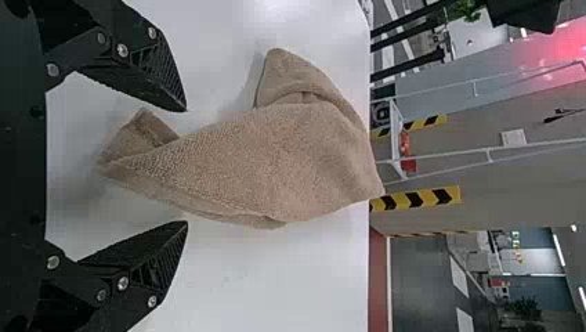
Please determine whether point (547, 24) is closer to the camera than point (220, 252). No
Point (402, 210) is how far from the camera? Measure in feet. 7.6 feet
How far does point (288, 161) lie from the point of view of this shot? Measure in feet. 1.1 feet
Is point (513, 264) at less than 70 feet from the camera? Yes
the depth at point (527, 154)? Measure in feet. 5.8 feet
What's the camera depth reading for point (501, 115)? Measure in feet. 6.8 feet
If you measured straight from point (402, 210) to point (547, 24) with a ruler, what would you get? Measure in feet. 4.9 feet
